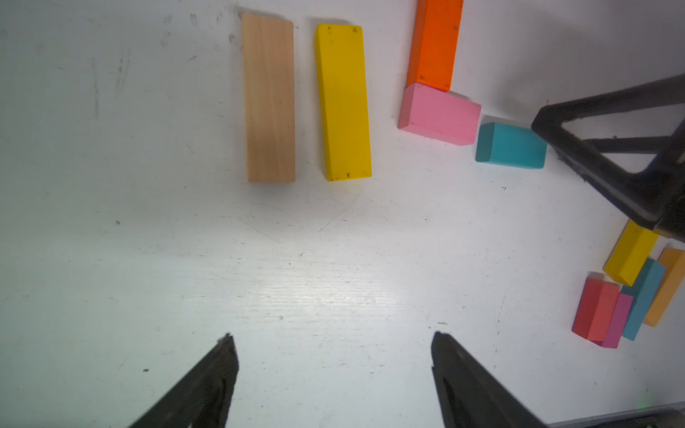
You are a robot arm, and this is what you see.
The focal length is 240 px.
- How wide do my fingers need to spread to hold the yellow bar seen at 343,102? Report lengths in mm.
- I'd estimate 31 mm.
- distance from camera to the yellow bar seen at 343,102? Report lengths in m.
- Approximately 0.155 m.
